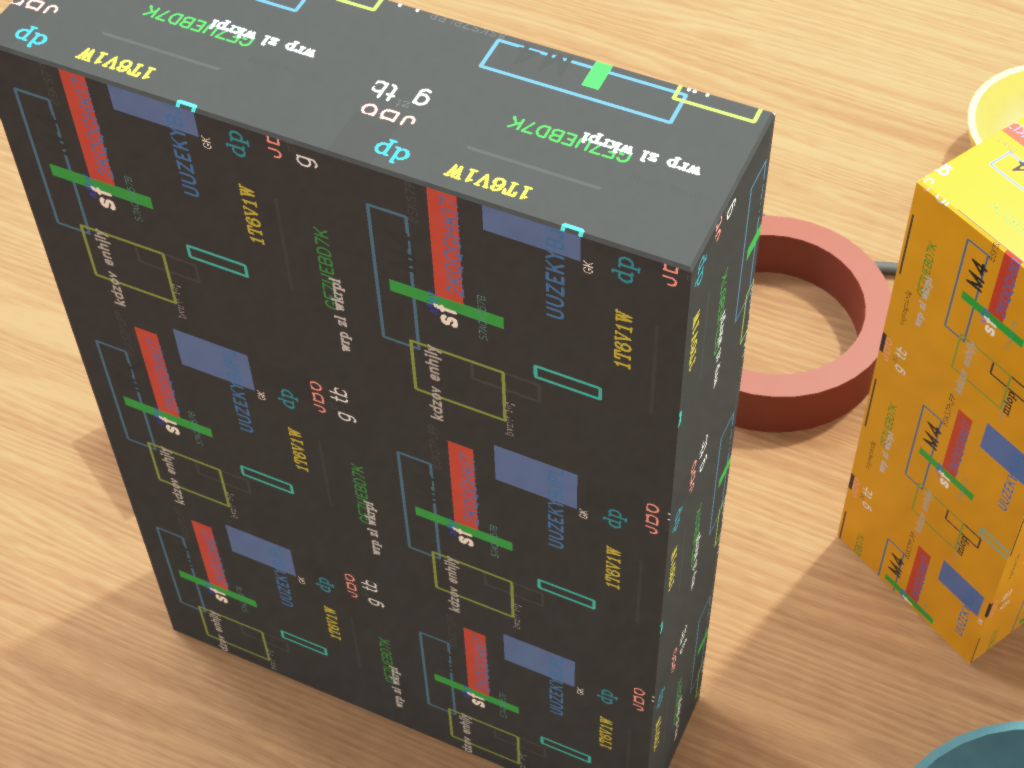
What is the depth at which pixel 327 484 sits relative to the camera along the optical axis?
537 mm

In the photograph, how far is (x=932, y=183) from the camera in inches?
21.18

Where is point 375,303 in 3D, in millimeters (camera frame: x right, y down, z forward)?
(-35, -21, 454)

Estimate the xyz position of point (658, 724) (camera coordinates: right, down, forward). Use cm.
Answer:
(4.7, 11.0, 57.6)

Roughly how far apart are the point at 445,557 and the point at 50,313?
1.009 ft

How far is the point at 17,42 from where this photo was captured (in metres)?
0.443

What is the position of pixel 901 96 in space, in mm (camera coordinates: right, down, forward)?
(185, -137, 846)

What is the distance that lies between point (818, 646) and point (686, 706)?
67 mm

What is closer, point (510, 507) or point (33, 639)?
point (510, 507)

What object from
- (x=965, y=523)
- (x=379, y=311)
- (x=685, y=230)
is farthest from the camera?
(x=965, y=523)

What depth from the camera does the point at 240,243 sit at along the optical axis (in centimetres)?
46.1

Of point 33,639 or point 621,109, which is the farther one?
point 33,639

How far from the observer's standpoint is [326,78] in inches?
17.03

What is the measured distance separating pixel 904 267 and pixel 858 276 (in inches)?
7.07

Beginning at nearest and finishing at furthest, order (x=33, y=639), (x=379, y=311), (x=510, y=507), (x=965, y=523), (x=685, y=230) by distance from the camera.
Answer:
(x=685, y=230), (x=379, y=311), (x=510, y=507), (x=965, y=523), (x=33, y=639)

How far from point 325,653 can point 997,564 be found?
0.235 meters

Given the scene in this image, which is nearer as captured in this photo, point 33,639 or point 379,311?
point 379,311

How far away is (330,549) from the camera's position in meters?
0.568

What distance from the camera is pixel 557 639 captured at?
547 mm

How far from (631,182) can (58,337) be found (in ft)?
1.382

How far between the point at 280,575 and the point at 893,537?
22.7 centimetres

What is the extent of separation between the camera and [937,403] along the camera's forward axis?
1.935 ft

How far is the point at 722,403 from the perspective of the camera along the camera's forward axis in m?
0.488
